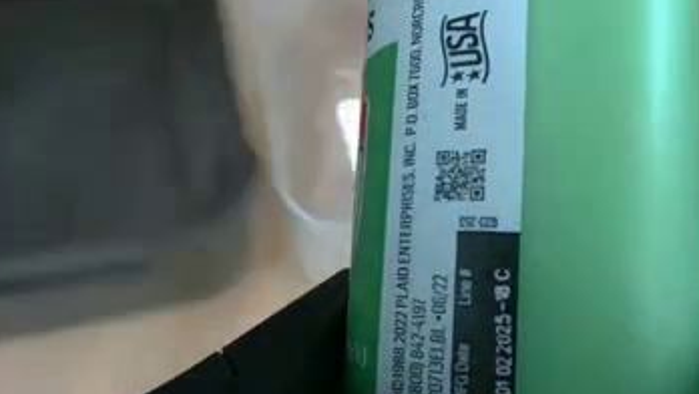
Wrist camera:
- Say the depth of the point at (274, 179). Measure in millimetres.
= 316
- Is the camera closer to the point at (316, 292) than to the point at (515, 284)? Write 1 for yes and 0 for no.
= 0
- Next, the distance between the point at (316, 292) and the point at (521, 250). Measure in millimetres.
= 34
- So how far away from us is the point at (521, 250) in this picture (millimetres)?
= 71
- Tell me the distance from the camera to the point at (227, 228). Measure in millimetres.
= 302
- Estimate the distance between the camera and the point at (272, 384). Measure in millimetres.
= 69
